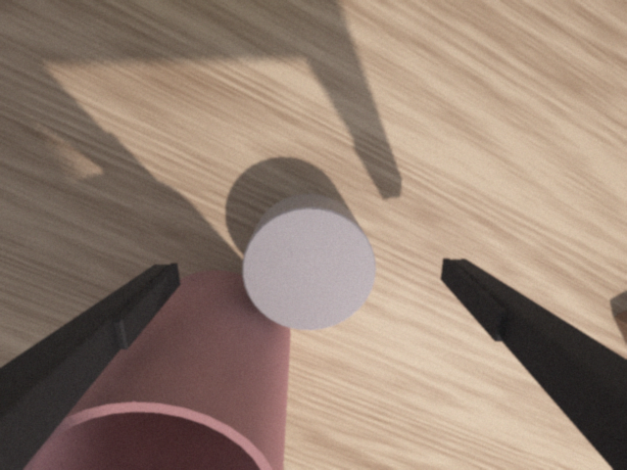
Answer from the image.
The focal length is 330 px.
What's the distance from my viewpoint to the mug at x=191, y=377?
(A) 9.5 cm (B) 20.5 cm (C) 96.3 cm (D) 44.5 cm
A
distance from the mug at x=191, y=377 to the spot at x=514, y=140?
(A) 119.4 cm (B) 16.0 cm (C) 61.1 cm (D) 31.3 cm
B
Find the distance between the cylinder at x=309, y=263 and the spot at x=614, y=325.
(A) 70.7 cm (B) 141.5 cm (C) 35.3 cm (D) 17.7 cm
D
Are the camera and the cylinder at x=309, y=263 separated by more than 6 cm?
(A) Yes (B) No
A
